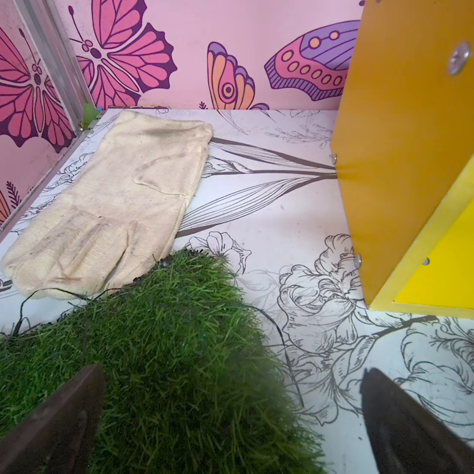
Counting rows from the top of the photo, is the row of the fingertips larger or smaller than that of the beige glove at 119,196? larger
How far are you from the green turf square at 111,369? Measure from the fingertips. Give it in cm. 8.5 centimetres
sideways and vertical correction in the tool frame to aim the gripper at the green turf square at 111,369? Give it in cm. left: 6.4 centimetres; down: 4.2 centimetres
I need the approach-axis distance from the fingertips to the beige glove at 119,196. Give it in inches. 7.5 inches
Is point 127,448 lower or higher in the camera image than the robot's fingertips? lower
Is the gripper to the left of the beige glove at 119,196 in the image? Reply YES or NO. NO
